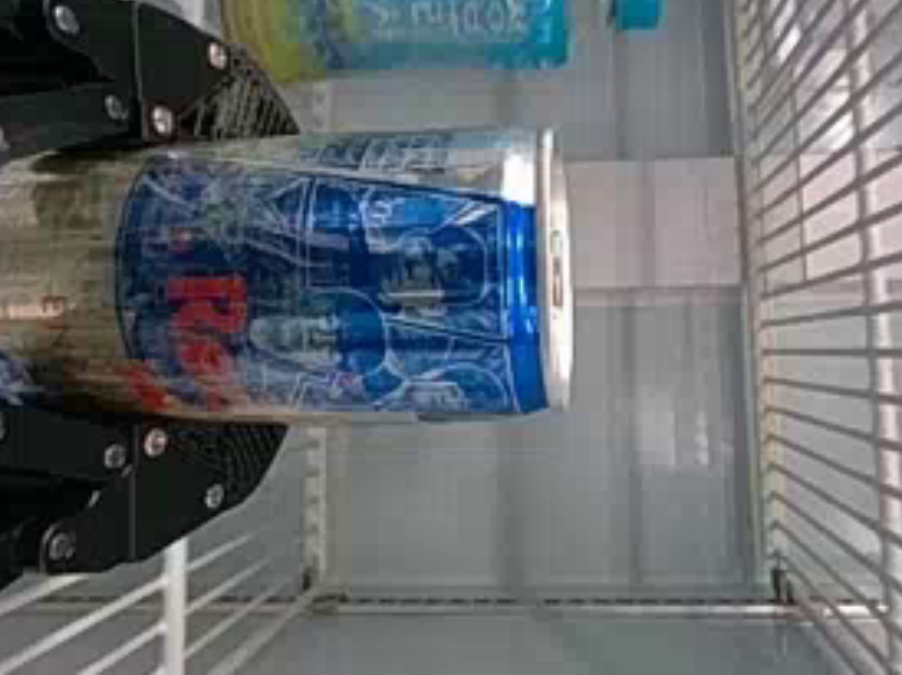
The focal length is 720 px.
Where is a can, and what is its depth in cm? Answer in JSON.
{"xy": [284, 278], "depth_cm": 11.7}
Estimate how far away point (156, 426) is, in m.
0.128
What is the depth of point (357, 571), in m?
0.455
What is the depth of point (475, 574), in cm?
45.3
